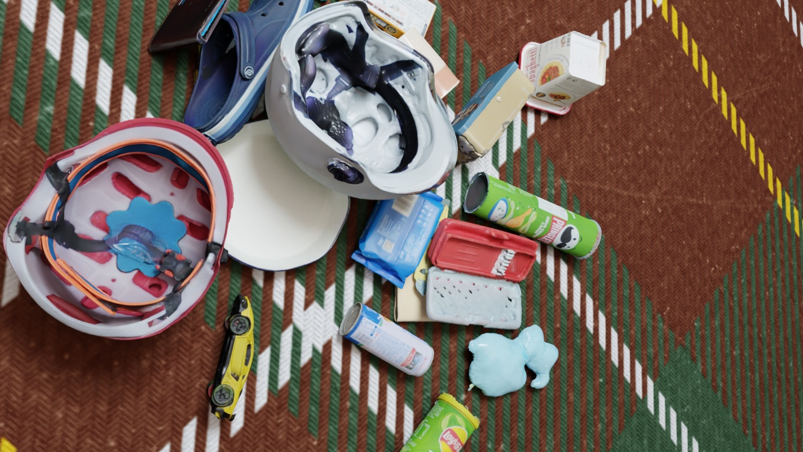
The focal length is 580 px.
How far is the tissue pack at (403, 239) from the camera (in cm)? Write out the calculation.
Edge pixels: (432, 191), (388, 280)
Actual size: about 14.6 cm
Apparent size = sqrt((432 - 388)^2 + (280 - 191)^2) = 99 px
Distance = focal length * actual size / apparent size = 580 * 14.6 / 99 = 85.5 cm
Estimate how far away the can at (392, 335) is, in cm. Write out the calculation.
Edge pixels: (344, 314), (429, 366)
Actual size: about 14.3 cm
Apparent size = sqrt((429 - 344)^2 + (366 - 314)^2) = 100 px
Distance = focal length * actual size / apparent size = 580 * 14.3 / 100 = 82.9 cm
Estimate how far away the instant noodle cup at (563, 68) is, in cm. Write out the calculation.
Edge pixels: (518, 63), (606, 64)
Actual size: about 14.8 cm
Apparent size = sqrt((606 - 518)^2 + (64 - 63)^2) = 88 px
Distance = focal length * actual size / apparent size = 580 * 14.8 / 88 = 97.5 cm
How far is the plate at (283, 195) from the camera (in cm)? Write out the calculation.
Edge pixels: (267, 119), (267, 270)
Actual size: about 20.4 cm
Apparent size = 270 - 119 = 151 px
Distance = focal length * actual size / apparent size = 580 * 20.4 / 151 = 78.4 cm
